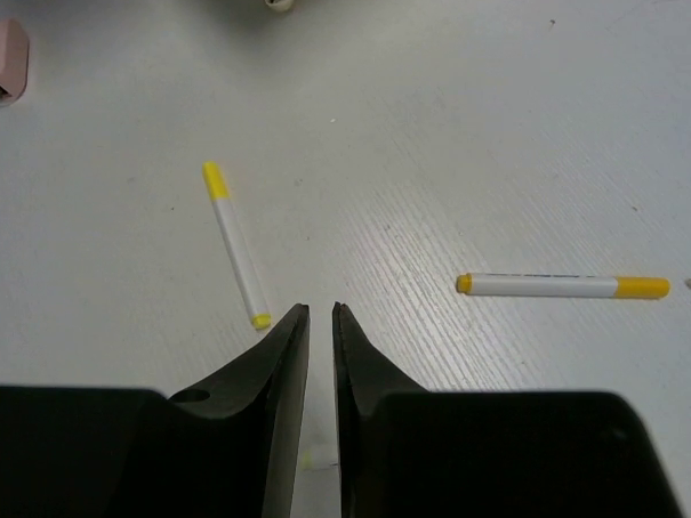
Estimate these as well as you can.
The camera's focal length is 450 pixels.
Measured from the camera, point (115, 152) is 33.0 centimetres away.
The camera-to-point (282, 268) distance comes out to 29.5 centimetres.
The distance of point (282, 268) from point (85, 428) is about 26.4 centimetres.
